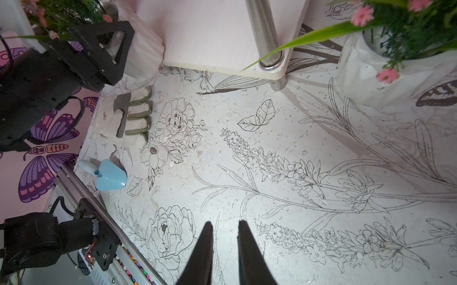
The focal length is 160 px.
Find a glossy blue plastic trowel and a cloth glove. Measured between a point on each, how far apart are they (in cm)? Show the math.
Glossy blue plastic trowel: at (109, 174), depth ≈ 39.4 cm
Cloth glove: at (123, 115), depth ≈ 43.7 cm
Offset across the image ≈ 14.1 cm
Depth offset = 43.7 − 39.4 = 4.3 cm
Total distance = √(offset across the image² + depth offset²) = √(14.1² + 4.3²) = 14.7 cm
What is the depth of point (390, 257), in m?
0.170
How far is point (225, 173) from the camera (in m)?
0.275
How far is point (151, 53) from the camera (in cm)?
28.3
